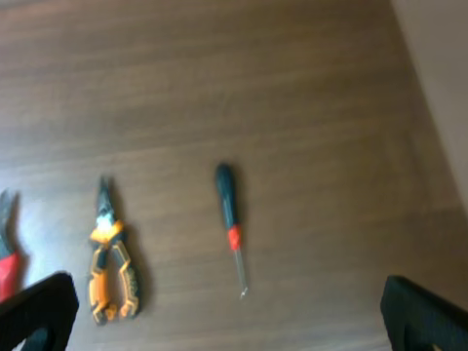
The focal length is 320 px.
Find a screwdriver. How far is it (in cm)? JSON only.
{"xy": [225, 181], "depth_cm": 37.2}
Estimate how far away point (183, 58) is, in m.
0.415
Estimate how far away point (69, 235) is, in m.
0.372
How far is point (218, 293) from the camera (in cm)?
35.1
